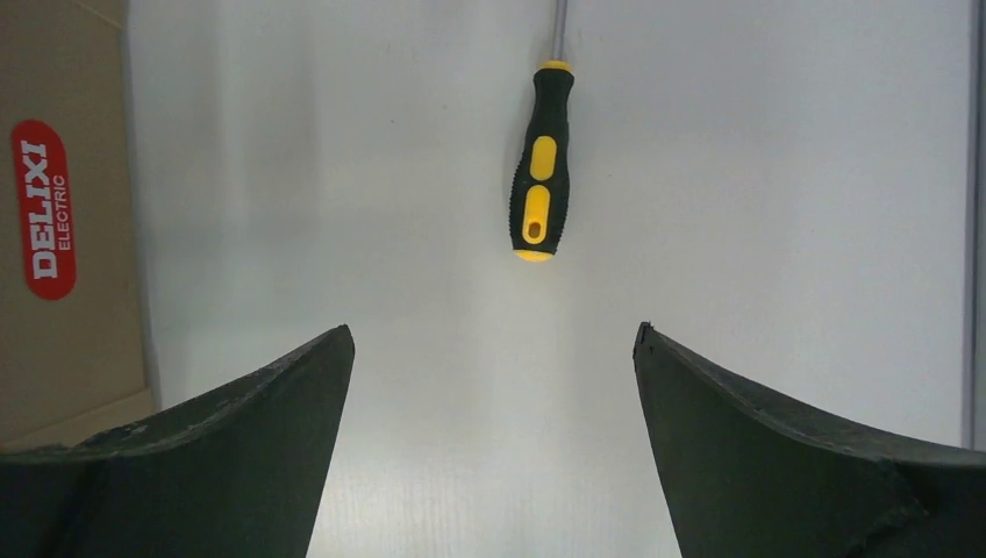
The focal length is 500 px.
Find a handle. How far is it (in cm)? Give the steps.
Position in the image: (538, 186)
Opposite edges: (531, 261), (556, 60)
Size in the image = sqrt((556 - 531)**2 + (261 - 60)**2) = 203 px
True size ~ 10.6 cm
Distance from the camera = focal length * true size / size in the image = 500 * 10.6 / 203 = 26.1 cm
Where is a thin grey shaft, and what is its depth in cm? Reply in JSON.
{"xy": [559, 26], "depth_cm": 27.2}
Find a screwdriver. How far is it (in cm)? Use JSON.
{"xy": [542, 151], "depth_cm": 25.4}
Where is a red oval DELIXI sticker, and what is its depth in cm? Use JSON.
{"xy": [44, 209], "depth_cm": 21.8}
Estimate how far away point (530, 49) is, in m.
0.274
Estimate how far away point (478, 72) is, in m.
0.275
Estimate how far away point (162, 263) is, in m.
0.286
